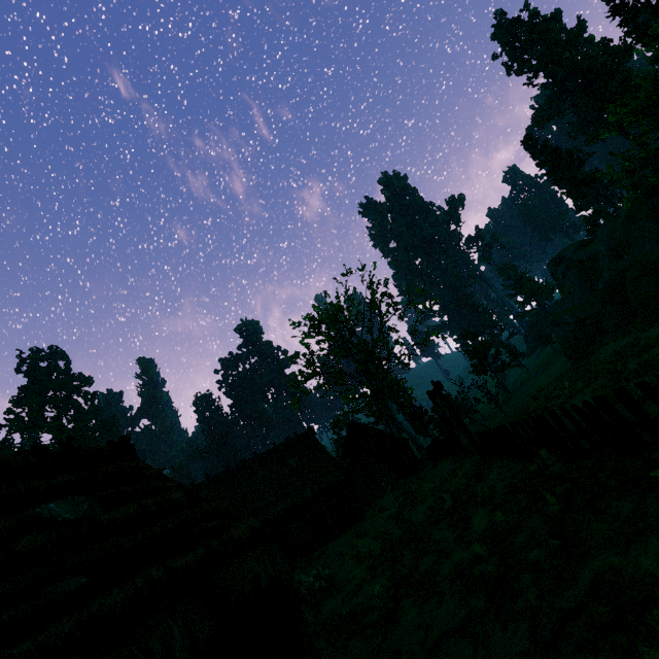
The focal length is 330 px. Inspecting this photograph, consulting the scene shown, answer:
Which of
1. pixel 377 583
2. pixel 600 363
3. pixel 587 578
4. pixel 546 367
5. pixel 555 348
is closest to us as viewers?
pixel 587 578

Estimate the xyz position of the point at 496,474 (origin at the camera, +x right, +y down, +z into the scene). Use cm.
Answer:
(591, 511, 1163)

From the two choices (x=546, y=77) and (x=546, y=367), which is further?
(x=546, y=77)

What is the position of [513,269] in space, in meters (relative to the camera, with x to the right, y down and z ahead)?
(36.54, -11.97, 65.50)

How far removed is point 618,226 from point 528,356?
43.9m

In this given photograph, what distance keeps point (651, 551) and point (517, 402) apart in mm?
37446

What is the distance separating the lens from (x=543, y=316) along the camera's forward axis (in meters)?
69.9

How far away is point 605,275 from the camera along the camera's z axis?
29844 mm

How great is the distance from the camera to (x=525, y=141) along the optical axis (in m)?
47.7

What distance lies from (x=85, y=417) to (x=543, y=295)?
9227cm

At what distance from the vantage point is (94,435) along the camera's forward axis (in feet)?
230

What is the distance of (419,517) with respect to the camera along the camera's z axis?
1399cm

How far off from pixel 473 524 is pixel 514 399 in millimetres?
40266

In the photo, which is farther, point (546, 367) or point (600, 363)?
point (546, 367)

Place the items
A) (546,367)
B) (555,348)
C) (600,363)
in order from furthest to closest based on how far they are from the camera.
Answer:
(555,348)
(546,367)
(600,363)

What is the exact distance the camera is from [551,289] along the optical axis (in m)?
63.2

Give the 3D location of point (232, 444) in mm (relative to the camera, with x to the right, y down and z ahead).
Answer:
(-23237, 27418, 78688)

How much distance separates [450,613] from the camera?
7.41 meters

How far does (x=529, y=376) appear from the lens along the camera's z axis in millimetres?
47062

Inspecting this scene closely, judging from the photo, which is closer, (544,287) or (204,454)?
(544,287)

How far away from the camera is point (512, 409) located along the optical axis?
3794 centimetres

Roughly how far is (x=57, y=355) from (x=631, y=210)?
326ft

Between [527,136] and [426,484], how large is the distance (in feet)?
171
